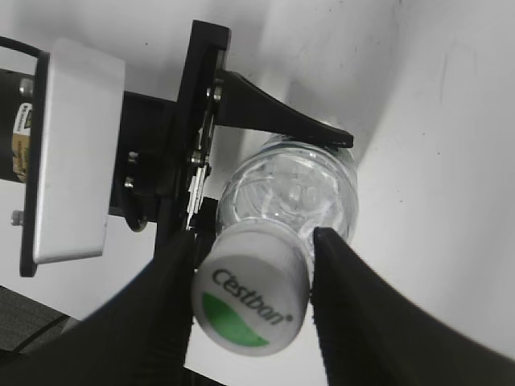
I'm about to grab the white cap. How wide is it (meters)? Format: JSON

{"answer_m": 0.030}

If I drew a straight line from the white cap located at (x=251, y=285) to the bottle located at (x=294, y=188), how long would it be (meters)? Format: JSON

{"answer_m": 0.062}

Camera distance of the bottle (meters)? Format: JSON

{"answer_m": 0.156}

